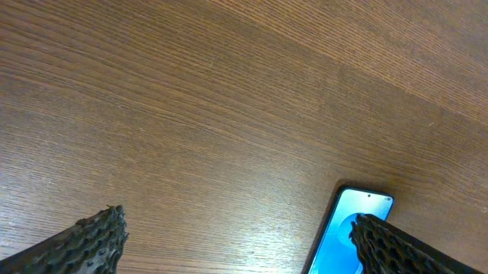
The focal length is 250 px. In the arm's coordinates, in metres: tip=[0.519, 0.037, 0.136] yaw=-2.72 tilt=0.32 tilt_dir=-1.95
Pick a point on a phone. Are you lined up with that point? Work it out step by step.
Phone: pixel (334, 259)
Going straight down, the gripper lands at: (207, 137)
Offset right in the image ≈ 0.149 m
Offset up in the image ≈ -0.161 m
Image right, in the arm's axes = (cos(yaw), sin(yaw)) = (cos(-2.72), sin(-2.72)) = (-0.912, -0.409)
Image up, in the arm's axes = (-sin(yaw), cos(yaw)) = (0.409, -0.912)
Move = offset right · image right + offset up · image up = 0.149 · (-0.912, -0.409) + (-0.161) · (0.409, -0.912) = (-0.202, 0.086) m
Goal = tip + move = (0.519, 0.037) + (-0.202, 0.086) = (0.317, 0.123) m
Length of the move = √((-0.202)² + 0.086²) = 0.220 m
Lined up (within 0.02 m)? 0.220 ≥ 0.02, so no
